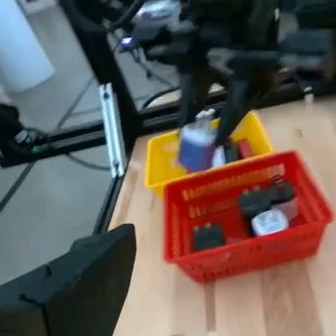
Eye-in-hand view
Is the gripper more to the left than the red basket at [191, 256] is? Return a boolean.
False
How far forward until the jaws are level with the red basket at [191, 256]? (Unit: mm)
151
